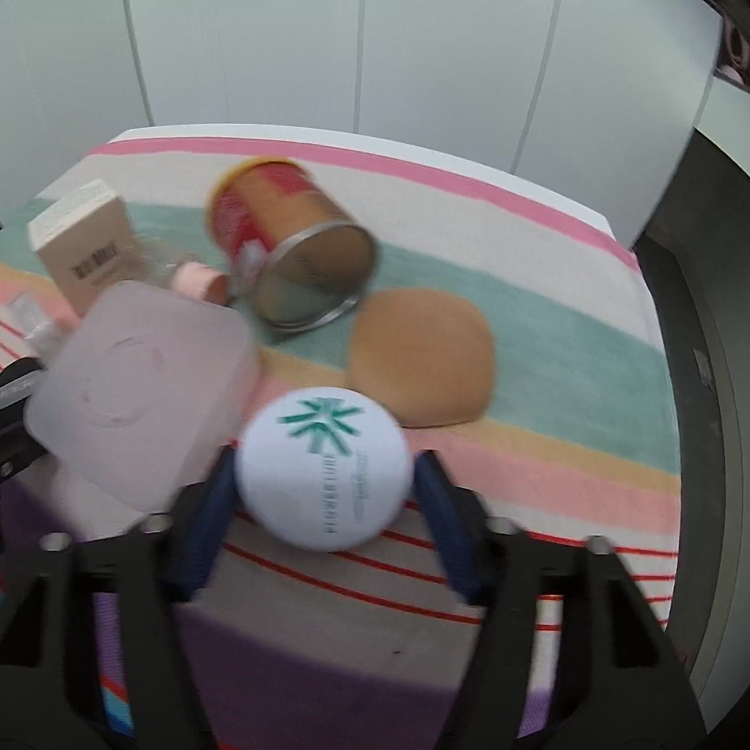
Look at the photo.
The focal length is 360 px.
Question: gripper aperture needed for the white round compact?
[A] 83 mm [B] 39 mm [C] 57 mm [D] 121 mm
Answer: [C]

Question: What is the distance between the white round compact seen at [323, 468] and the frosted square box seen at [145, 393], measured point to point?
[A] 67 mm [B] 105 mm
Answer: [A]

Question: Looking at this photo, what's the depth of the tan sponge?
[A] 132 mm [B] 31 mm [C] 64 mm
Answer: [A]

Question: distance camera the white round compact
[A] 236 mm [B] 23 mm [C] 108 mm [D] 50 mm
Answer: [C]

